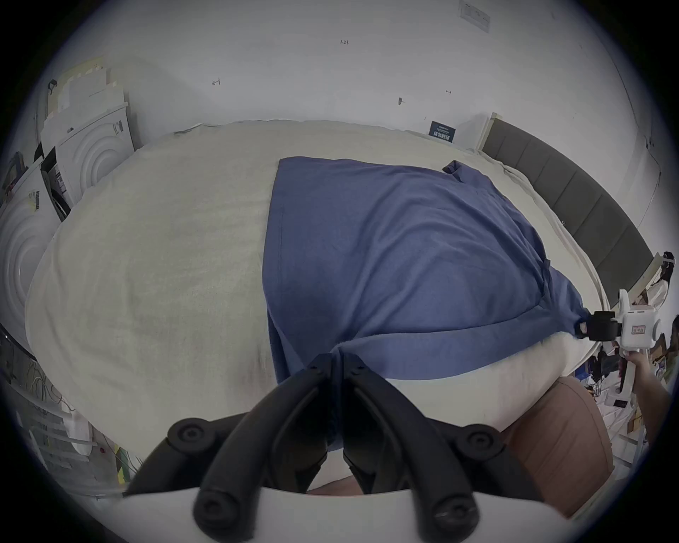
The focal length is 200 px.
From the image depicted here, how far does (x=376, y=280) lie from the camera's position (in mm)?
201

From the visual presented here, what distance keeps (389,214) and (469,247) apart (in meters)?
0.13

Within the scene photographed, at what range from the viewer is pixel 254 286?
195 millimetres

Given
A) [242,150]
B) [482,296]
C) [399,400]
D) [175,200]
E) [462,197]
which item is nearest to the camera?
[399,400]

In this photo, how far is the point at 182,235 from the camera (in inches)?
8.78

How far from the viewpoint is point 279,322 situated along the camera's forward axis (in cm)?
17.0

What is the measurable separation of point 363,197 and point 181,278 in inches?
10.69

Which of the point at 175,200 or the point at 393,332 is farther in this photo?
the point at 175,200

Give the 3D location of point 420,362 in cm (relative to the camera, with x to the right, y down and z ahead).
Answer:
(7.1, 8.0, 15.6)

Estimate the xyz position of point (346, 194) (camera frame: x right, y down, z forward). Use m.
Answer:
(0.009, -0.120, 0.293)

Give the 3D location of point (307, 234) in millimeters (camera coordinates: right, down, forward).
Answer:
(-39, -46, 235)

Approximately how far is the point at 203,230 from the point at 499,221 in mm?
520

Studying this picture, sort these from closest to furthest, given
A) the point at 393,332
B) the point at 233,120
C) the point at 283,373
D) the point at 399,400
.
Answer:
the point at 399,400 → the point at 283,373 → the point at 393,332 → the point at 233,120

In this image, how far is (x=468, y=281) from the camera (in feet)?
0.71

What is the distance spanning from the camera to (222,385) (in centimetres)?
13.4

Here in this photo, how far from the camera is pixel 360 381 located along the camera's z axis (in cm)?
7.6

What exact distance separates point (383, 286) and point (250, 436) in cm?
17.4

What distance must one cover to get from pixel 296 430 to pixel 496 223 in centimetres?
41.9

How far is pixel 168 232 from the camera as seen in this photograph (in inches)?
8.82

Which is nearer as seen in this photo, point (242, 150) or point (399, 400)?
point (399, 400)

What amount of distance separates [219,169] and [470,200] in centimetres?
53.6

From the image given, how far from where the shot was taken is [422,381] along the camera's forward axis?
155mm

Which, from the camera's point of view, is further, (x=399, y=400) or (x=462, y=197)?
(x=462, y=197)
